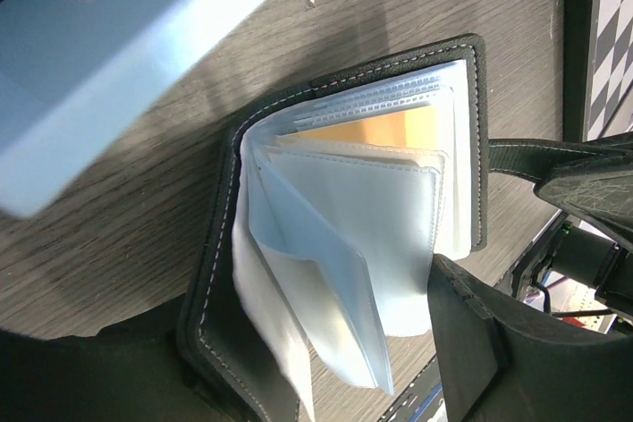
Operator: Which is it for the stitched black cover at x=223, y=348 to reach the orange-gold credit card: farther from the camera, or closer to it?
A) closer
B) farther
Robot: B)
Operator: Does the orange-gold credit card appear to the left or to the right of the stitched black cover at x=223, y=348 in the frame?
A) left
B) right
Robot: B)
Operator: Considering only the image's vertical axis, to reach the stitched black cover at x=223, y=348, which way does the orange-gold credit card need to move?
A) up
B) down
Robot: B)
